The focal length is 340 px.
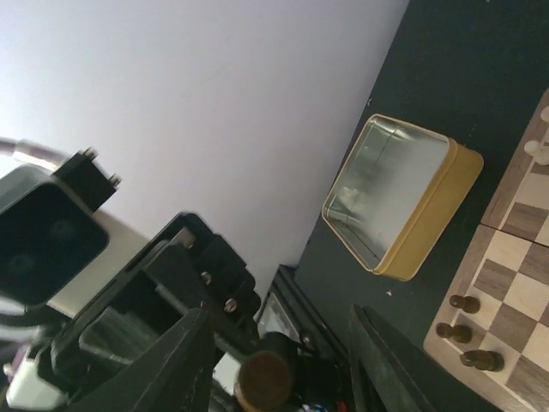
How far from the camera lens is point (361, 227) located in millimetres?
550

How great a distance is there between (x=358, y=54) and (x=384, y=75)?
0.331ft

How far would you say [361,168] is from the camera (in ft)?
1.791

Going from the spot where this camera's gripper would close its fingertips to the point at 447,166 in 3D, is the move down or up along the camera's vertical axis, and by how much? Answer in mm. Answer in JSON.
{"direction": "up", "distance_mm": 77}

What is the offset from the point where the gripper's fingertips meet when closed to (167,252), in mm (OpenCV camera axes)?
(-50, -12, 59)

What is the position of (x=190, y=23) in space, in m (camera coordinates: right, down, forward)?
(-0.140, -0.317, 0.576)

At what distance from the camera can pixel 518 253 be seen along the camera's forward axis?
29.3 centimetres

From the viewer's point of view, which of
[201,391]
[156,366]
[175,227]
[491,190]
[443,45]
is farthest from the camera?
[443,45]

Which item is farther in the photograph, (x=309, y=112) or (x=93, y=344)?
(x=309, y=112)

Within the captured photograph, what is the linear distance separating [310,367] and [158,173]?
16.69 inches

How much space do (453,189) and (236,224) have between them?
432mm

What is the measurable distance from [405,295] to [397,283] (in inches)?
0.83

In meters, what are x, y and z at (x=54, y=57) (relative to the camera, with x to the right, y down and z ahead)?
(-0.347, -0.239, 0.532)

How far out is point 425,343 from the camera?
35.2 cm

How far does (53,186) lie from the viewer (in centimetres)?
12.7

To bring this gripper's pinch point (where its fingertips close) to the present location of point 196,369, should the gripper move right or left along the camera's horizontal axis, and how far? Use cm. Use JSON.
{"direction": "left", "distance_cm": 2.0}

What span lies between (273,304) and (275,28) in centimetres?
55.4

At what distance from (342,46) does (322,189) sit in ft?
0.955

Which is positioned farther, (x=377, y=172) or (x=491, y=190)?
(x=377, y=172)

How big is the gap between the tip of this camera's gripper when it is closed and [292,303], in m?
0.586

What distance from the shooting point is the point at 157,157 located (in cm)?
62.1

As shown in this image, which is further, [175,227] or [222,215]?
[222,215]

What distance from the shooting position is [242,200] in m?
0.691

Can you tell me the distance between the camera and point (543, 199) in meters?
0.288

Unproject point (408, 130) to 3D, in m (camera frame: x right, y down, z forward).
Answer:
(0.202, -0.112, 0.491)

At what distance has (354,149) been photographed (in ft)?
1.739

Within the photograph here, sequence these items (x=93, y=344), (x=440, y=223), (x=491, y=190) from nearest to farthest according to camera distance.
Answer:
1. (x=93, y=344)
2. (x=491, y=190)
3. (x=440, y=223)
